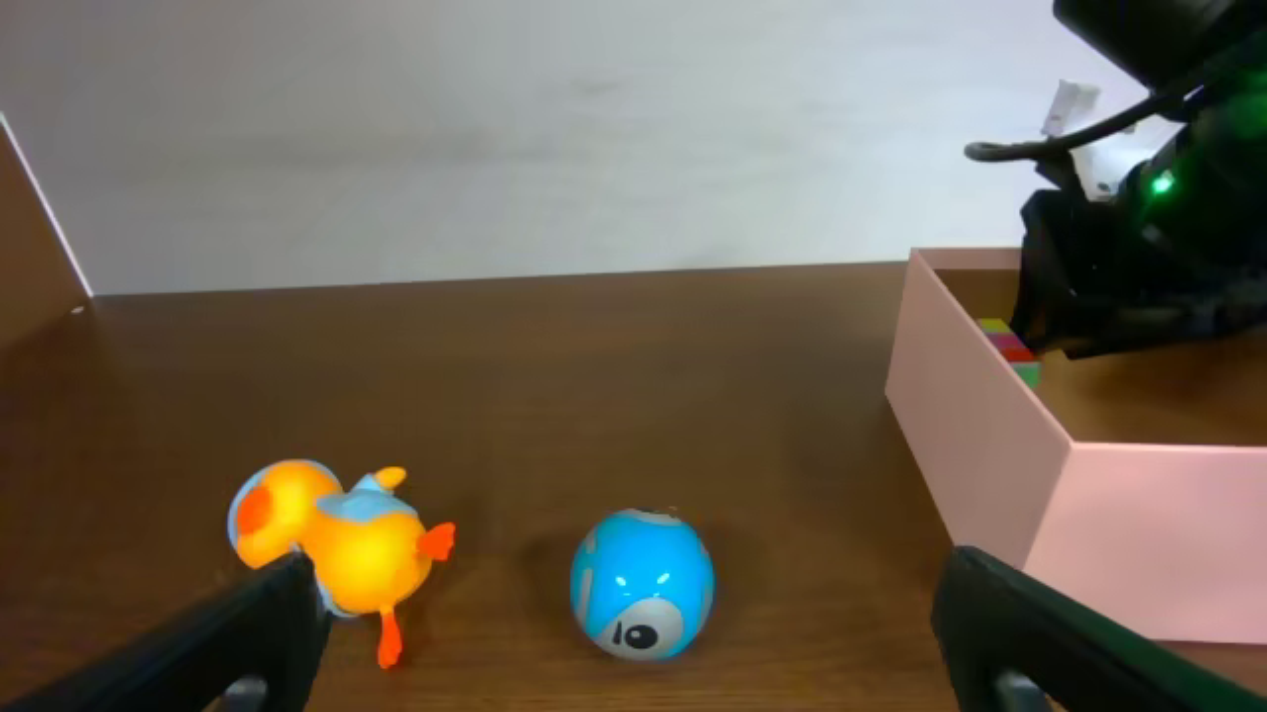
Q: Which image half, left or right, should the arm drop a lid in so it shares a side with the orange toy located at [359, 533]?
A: left
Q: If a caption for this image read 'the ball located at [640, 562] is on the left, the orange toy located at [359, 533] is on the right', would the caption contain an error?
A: yes
